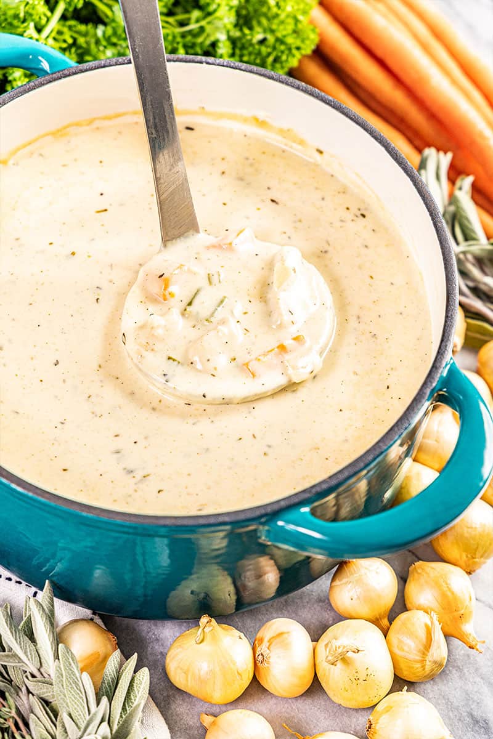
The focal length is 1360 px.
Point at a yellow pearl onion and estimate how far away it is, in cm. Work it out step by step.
Position in the image: (354, 664)
Endpoints: (343, 621), (365, 707)
Size in pixels = √((365 − 343)² + (707 − 621)²) = 89 px
Real size ≈ 3.2 cm
Depth = focal length × real size ÷ size in pixels = 1360 × 3.2 ÷ 89 = 48.9 cm
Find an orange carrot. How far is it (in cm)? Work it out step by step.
Position in the image: (341, 93)
Endpoints: (300, 60), (418, 157)
Size in pixels = √((418 − 300)² + (157 − 60)²) = 153 px
Real size ≈ 7.9 cm
Depth = focal length × real size ÷ size in pixels = 1360 × 7.9 ÷ 153 = 70.2 cm
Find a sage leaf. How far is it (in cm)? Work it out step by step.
Position in the image: (44, 636)
Endpoints: (34, 598), (52, 674)
Size in pixels = √((52 − 34)² + (674 − 598)²) = 78 px
Real size ≈ 2.7 cm
Depth = focal length × real size ÷ size in pixels = 1360 × 2.7 ÷ 78 = 47.1 cm
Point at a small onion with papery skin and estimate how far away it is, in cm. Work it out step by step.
Position in the image: (444, 598)
Endpoints: (415, 562), (480, 650)
Size in pixels = √((480 − 415)² + (650 − 562)²) = 109 px
Real size ≈ 4.2 cm
Depth = focal length × real size ÷ size in pixels = 1360 × 4.2 ÷ 109 = 52.4 cm
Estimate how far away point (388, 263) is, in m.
0.549
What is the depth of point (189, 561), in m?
0.457
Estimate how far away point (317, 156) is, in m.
0.587
